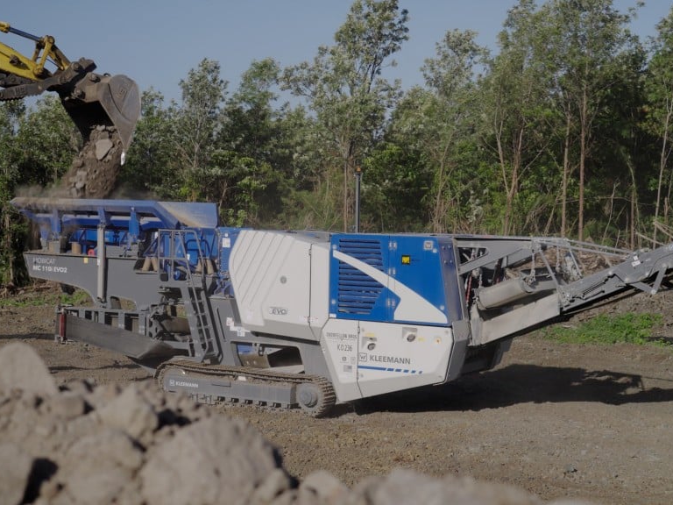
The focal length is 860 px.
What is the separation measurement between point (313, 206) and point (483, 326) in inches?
660

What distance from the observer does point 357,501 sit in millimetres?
3613

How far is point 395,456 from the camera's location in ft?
28.9

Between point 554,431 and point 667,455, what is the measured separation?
1292 millimetres

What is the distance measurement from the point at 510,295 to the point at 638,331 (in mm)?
7547

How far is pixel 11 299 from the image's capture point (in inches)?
864

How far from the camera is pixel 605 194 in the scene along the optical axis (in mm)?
26217

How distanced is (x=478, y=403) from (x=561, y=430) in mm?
2041

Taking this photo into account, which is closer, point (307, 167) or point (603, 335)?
point (603, 335)

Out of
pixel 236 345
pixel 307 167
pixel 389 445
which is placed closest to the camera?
pixel 389 445

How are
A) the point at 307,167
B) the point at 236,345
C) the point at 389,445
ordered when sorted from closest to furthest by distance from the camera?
the point at 389,445 < the point at 236,345 < the point at 307,167

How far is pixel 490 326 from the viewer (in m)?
10.5

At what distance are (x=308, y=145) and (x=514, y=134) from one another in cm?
628

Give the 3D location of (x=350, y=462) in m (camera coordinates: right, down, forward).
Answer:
(0.13, 2.09, 8.54)

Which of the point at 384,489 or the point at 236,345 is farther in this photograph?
the point at 236,345

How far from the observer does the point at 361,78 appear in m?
26.8

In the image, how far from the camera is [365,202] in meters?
27.2

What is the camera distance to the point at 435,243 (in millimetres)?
10208

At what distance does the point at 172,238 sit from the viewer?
11.7 metres

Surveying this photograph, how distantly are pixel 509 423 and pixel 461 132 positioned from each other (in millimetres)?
19979

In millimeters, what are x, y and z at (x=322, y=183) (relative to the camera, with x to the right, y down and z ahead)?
(-491, -2322, 28893)

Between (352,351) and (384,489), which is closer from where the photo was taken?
(384,489)

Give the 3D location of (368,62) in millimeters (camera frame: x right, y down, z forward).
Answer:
(1002, -5966, 26979)
